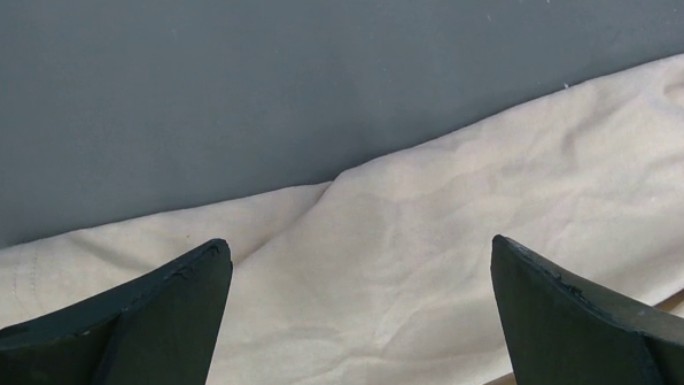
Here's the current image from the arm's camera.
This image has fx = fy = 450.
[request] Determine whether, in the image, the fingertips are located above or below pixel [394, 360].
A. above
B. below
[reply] A
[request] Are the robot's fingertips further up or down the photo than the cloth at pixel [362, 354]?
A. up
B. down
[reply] A
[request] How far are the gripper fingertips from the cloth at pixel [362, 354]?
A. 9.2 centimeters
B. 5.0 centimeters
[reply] A
